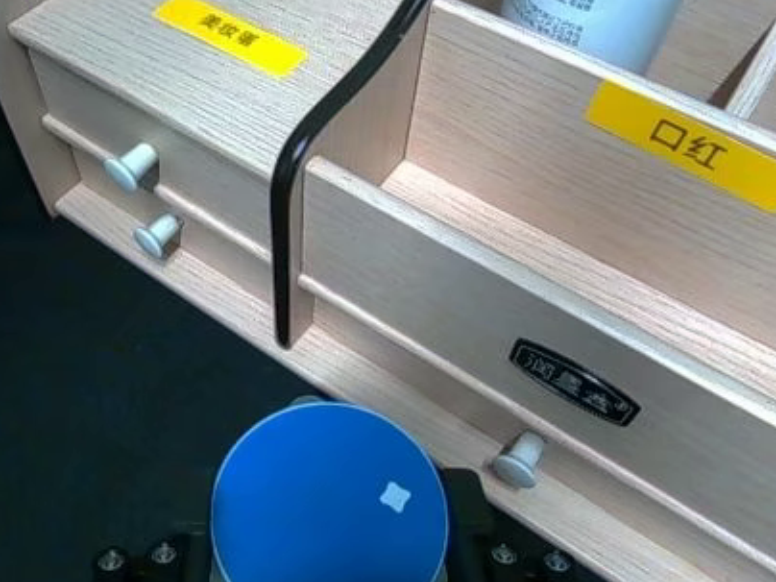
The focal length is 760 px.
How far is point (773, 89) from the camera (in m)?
0.22
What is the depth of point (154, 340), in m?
0.26
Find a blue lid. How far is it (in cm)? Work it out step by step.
Position in the image: (329, 504)
Edges: (212, 521), (446, 521)
Span in the image = 446 − 212 = 234 px
Real span ≈ 4.7 cm
Depth = focal length × real span ÷ span in the image = 760 × 4.7 ÷ 234 = 15.3 cm
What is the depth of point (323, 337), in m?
0.25
